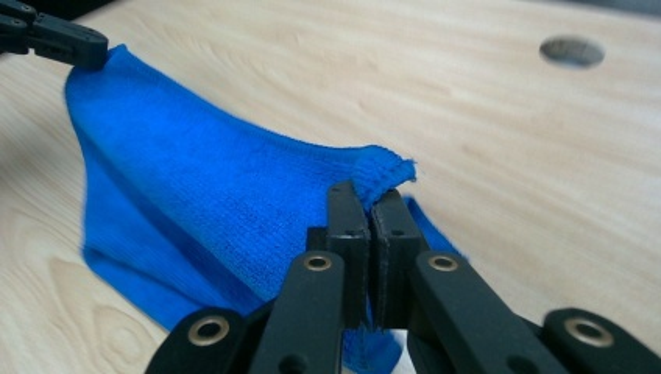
Operator: camera to point [390, 130] distance pls
A rough figure will do.
Robot: 260 mm.
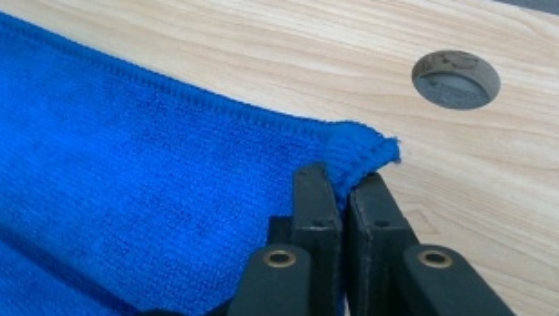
Operator: camera to point [187, 149] distance pls
A rough figure will do.
Robot: 187 mm.
